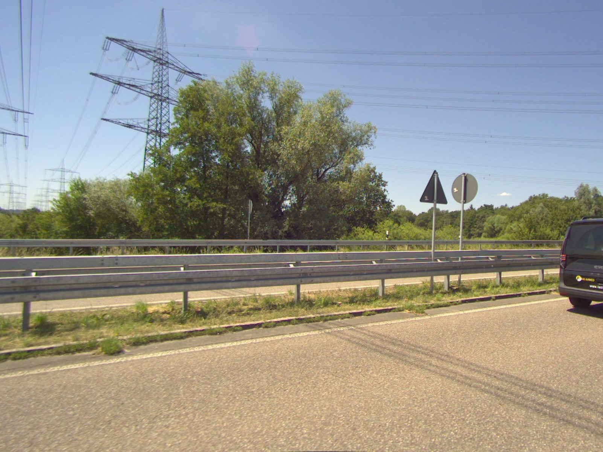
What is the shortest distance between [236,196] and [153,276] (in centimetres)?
2728

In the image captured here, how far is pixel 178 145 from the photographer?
27344 mm

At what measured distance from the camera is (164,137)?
26.9 metres

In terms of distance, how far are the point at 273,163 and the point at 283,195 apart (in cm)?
281

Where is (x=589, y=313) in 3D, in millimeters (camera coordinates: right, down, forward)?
(4096, 1191, 4980)

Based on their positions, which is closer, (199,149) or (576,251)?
(576,251)

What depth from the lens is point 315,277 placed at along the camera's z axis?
671cm

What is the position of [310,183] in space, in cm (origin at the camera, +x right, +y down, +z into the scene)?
(79, -344, 3121)

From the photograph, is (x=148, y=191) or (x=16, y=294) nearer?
(x=16, y=294)

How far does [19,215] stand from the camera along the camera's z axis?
34.0 metres

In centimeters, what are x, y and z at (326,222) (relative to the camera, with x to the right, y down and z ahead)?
(237, -28, 3419)

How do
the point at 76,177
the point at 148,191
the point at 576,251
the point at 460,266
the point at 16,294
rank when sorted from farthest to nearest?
1. the point at 76,177
2. the point at 148,191
3. the point at 460,266
4. the point at 16,294
5. the point at 576,251

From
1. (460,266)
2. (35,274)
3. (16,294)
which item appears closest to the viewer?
(16,294)

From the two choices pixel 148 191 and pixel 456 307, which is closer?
pixel 456 307

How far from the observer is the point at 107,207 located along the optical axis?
3277 centimetres

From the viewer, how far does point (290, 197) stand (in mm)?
36471

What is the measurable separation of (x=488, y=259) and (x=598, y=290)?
4049 millimetres

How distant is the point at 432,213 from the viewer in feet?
27.3

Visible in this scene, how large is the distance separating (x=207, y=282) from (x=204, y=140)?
2357 centimetres

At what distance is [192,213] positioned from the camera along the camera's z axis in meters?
27.5

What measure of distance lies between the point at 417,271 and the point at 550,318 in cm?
260

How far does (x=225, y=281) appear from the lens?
19.9 ft

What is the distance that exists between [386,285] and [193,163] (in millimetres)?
21317
